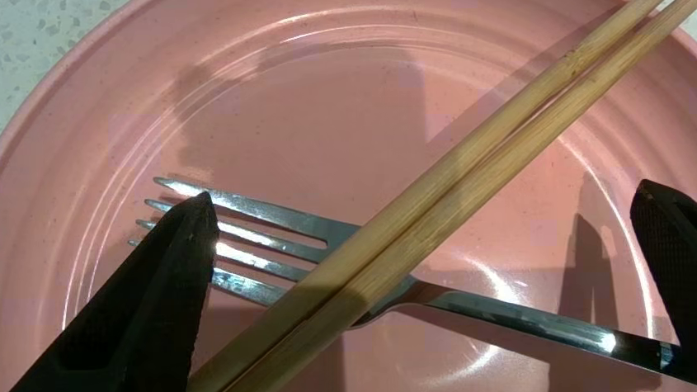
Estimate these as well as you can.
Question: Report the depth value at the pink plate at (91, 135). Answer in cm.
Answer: 14.0 centimeters from the camera.

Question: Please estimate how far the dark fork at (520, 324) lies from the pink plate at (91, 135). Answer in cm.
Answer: Roughly 11.6 centimeters.

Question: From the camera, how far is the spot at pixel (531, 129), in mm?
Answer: It's about 119 millimeters away.

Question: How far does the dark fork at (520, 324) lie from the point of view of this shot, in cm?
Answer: Its depth is about 12.1 centimeters.

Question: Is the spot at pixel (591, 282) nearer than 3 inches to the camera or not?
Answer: no

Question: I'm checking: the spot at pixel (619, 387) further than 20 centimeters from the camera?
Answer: no

